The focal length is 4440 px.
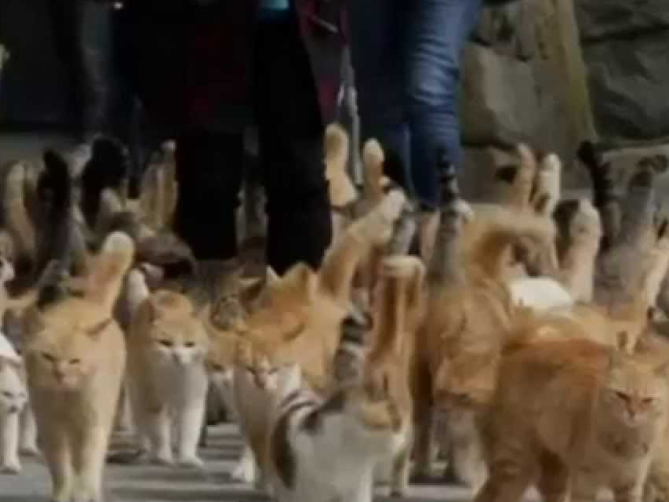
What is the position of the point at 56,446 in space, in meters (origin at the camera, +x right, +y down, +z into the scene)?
(-0.58, 0.41, 9.28)

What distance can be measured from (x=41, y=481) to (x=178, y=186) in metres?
2.17

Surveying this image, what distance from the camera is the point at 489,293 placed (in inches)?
376

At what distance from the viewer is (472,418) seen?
919 centimetres

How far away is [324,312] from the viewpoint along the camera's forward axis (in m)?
9.72

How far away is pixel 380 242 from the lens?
415 inches

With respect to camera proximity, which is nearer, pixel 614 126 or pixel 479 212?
pixel 479 212

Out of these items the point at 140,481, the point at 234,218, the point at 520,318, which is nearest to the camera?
the point at 520,318

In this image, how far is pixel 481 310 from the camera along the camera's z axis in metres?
9.48

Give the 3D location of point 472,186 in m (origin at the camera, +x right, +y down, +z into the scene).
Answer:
(0.66, -0.31, 21.13)

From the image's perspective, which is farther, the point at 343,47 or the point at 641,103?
the point at 641,103

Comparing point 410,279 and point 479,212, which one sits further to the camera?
point 479,212

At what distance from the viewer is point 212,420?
11.7 m

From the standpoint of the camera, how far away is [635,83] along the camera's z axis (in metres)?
24.9

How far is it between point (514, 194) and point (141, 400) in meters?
1.98

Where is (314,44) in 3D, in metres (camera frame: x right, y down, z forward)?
(-0.05, -0.53, 11.42)

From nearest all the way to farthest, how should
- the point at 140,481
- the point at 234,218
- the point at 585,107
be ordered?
the point at 140,481 → the point at 234,218 → the point at 585,107

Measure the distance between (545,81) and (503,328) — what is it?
15073 mm

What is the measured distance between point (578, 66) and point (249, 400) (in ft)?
51.0

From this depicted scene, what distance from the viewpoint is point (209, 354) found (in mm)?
9971

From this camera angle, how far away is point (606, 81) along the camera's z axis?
81.5ft

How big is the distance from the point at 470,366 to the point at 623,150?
15.8 meters

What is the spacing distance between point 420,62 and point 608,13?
44.5 ft
